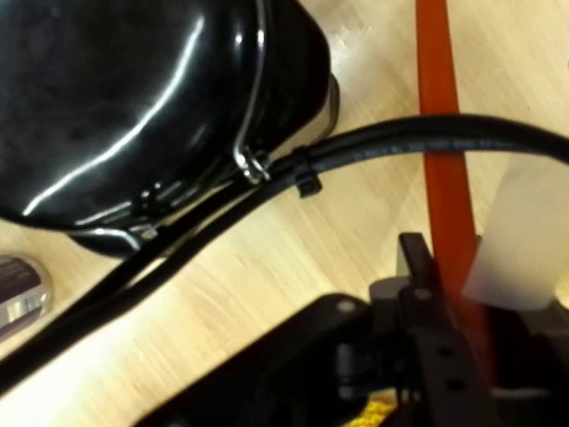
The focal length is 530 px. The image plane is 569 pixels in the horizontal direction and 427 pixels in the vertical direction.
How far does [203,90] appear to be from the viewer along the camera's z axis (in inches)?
5.60

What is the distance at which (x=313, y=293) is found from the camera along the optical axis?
0.337 m

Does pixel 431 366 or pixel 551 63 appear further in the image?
pixel 551 63

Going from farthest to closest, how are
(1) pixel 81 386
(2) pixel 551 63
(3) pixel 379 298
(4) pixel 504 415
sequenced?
1. (1) pixel 81 386
2. (2) pixel 551 63
3. (3) pixel 379 298
4. (4) pixel 504 415

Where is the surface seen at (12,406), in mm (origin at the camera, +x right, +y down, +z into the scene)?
(-173, 124, 368)

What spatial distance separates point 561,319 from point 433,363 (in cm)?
4.0

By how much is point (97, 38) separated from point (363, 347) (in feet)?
0.328

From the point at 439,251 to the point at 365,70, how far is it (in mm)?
198

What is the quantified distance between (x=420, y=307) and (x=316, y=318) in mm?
24

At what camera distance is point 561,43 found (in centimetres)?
30.1

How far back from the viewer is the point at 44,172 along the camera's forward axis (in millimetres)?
147

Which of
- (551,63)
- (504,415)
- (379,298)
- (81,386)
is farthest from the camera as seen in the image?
(81,386)

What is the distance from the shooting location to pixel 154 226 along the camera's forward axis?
0.522ft

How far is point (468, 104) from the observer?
31.3 cm

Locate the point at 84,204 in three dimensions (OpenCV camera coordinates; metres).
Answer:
(-0.052, -0.002, 0.148)

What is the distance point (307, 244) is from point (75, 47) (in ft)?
0.698

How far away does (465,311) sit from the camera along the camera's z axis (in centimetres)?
13.4

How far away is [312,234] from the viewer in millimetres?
334

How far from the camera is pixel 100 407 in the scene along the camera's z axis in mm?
362

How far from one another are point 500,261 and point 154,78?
0.335ft

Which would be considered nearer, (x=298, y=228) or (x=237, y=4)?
(x=237, y=4)

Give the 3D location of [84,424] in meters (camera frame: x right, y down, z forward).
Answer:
(-0.127, 0.137, 0.364)

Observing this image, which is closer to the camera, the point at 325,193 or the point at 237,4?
the point at 237,4
